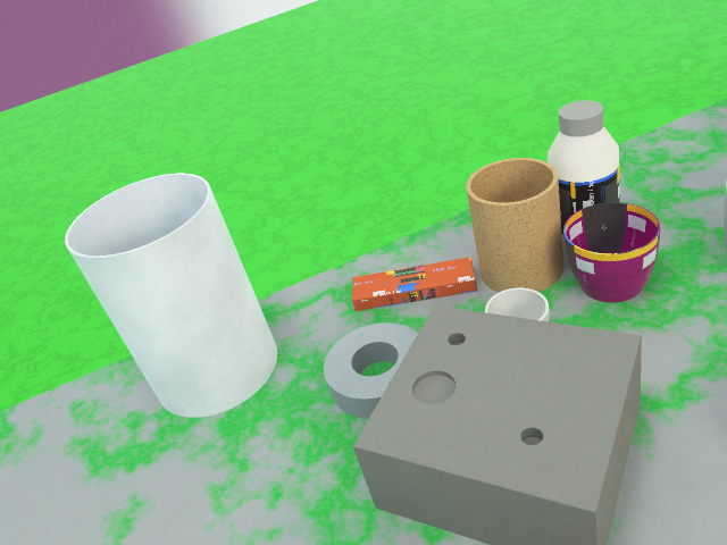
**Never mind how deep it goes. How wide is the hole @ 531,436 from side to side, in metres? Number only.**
0.011

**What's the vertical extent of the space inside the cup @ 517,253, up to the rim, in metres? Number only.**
0.075

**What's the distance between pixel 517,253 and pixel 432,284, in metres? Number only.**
0.070

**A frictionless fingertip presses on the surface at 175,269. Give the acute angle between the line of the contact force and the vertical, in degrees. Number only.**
90

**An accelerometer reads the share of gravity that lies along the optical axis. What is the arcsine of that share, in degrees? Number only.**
36

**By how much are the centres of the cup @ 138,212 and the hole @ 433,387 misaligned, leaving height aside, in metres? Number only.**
0.196

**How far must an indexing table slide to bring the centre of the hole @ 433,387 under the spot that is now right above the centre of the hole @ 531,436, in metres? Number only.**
0.061

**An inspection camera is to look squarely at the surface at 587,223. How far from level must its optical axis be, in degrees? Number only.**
4

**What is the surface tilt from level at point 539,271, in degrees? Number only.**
89

